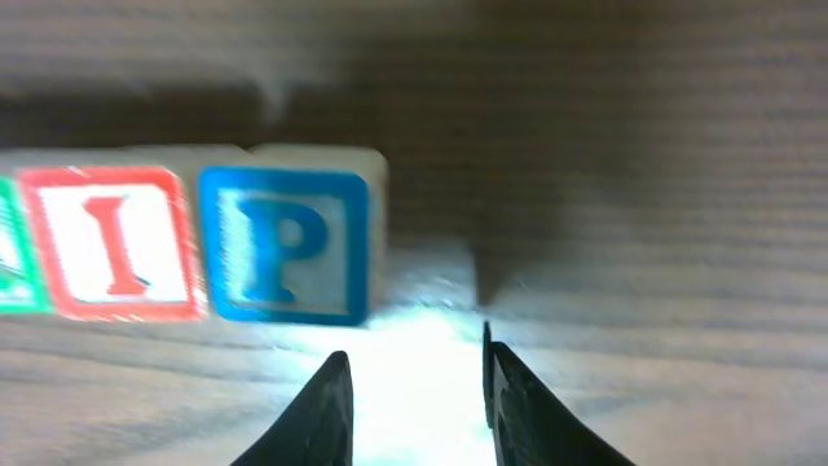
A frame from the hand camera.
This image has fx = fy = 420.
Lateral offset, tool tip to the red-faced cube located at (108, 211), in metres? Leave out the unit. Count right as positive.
-0.054
